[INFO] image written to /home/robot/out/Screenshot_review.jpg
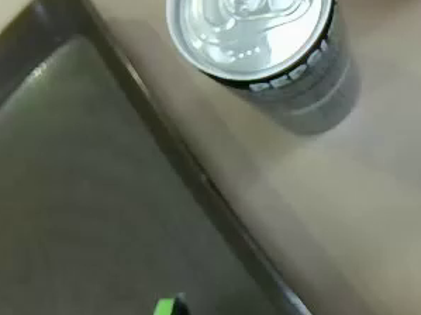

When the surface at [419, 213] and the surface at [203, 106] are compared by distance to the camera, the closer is the surface at [419, 213].
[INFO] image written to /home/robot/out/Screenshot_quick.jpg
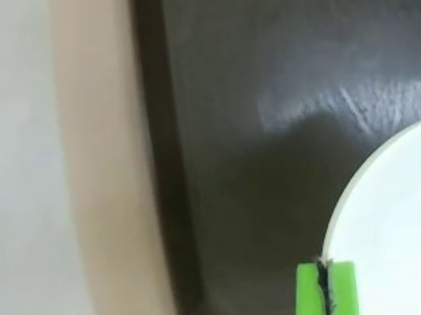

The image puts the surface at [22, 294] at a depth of 1228 mm.
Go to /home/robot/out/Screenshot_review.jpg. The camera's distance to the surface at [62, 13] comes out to 287 mm.
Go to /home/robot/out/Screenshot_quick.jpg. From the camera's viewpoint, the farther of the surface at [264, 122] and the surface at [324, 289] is the surface at [264, 122].
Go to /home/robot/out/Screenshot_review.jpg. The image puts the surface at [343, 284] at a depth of 232 mm.
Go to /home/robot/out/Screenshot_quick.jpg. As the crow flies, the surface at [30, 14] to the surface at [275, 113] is 999 mm.
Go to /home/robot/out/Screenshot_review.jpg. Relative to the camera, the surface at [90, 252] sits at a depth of 277 mm.
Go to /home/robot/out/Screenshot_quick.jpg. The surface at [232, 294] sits 358 mm from the camera.
